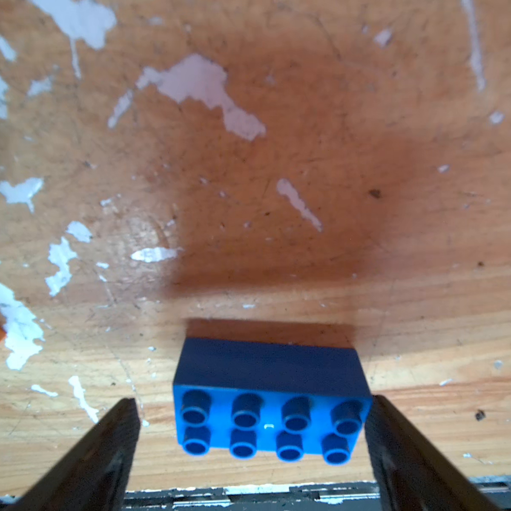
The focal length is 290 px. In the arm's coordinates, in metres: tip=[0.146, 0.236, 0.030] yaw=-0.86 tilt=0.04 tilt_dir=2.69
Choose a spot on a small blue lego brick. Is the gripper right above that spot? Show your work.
Small blue lego brick: pixel (283, 400)
Going straight down, the gripper lands at: (256, 413)
Error right in the image ≈ 0.009 m
Error up in the image ≈ 0.008 m
Image right, in the arm's axes = (cos(yaw), sin(yaw)) = (cos(-0.86), sin(-0.86)) = (0.652, -0.758)
Image up, in the arm's axes = (-sin(yaw), cos(yaw)) = (0.758, 0.652)
Move = error right · image right + error up · image up = 0.009 · (0.652, -0.758) + 0.008 · (0.758, 0.652) = (0.012, -0.002) m
Target = tip + move = (0.146, 0.236) + (0.012, -0.002) = (0.158, 0.234) m
Length of the move = √(0.012² + (-0.002)²) = 0.012 m
Lined up (within 0.02 m)? 0.012 < 0.02, so yes
